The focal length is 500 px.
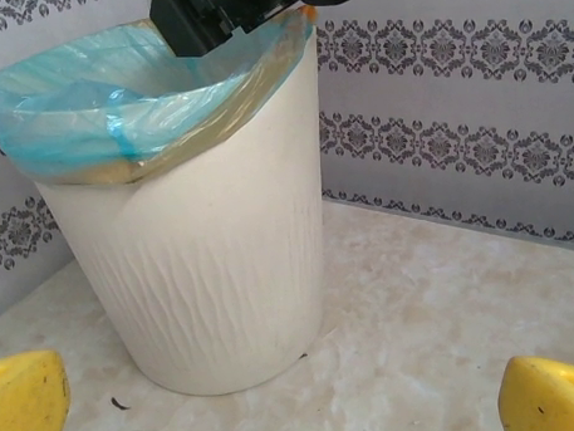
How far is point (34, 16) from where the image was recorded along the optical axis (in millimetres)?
588

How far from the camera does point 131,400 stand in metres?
0.478

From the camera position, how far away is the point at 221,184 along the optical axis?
32.8 cm

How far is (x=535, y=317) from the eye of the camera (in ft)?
1.636

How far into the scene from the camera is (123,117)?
28.4 cm

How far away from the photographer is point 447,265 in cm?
57.6

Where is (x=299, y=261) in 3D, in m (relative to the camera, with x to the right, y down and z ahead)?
(0.011, 0.039, 0.426)

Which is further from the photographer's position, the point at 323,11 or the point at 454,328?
the point at 323,11

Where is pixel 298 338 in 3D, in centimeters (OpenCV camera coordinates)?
(1.1, 11.7, 47.5)

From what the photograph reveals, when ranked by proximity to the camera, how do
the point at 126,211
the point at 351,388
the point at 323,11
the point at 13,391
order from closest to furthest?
the point at 13,391 < the point at 126,211 < the point at 351,388 < the point at 323,11

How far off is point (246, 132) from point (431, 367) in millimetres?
293

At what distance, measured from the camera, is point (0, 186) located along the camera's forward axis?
592 mm

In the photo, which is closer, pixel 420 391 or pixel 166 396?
pixel 420 391

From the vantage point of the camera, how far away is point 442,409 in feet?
1.412

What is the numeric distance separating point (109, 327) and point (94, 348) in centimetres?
3.1

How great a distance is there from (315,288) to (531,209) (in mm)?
350

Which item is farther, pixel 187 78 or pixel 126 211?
pixel 187 78

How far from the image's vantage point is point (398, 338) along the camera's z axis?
499 millimetres

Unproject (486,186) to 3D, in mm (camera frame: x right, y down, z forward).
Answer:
(268, -39, 664)

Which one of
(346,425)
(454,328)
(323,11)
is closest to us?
(346,425)

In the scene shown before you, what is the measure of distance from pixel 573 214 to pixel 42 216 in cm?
68.8

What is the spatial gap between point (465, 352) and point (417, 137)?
310 mm

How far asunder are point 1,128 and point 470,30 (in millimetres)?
498
